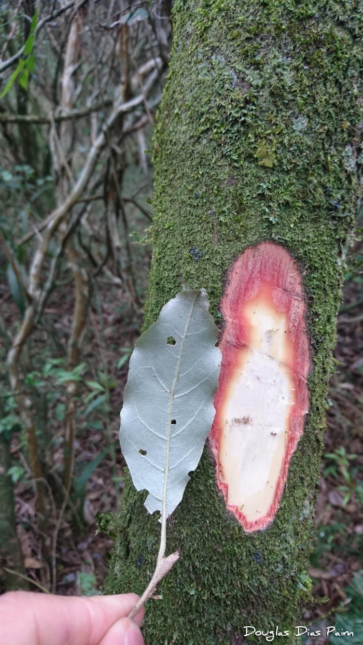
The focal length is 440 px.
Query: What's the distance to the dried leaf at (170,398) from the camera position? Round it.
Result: 18 centimeters
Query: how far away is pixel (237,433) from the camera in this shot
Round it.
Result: 17 centimeters
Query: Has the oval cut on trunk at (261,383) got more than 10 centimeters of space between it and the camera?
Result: yes
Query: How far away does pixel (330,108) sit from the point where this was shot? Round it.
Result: 17 centimeters
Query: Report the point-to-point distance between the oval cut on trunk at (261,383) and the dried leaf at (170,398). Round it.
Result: 4 centimeters
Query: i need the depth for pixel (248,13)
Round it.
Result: 17 centimeters
